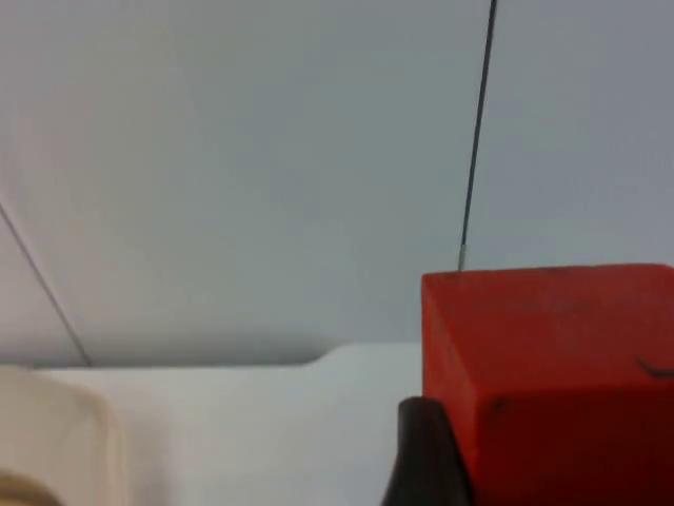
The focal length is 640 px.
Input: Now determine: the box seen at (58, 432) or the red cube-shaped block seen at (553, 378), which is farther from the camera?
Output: the box
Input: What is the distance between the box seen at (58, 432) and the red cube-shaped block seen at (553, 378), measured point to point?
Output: roughly 38 cm
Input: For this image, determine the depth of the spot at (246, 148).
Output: roughly 50 cm
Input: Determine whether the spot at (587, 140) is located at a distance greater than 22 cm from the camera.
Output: yes
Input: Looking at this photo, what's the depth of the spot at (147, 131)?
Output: roughly 49 cm
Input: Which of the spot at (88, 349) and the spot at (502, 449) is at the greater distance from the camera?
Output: the spot at (88, 349)
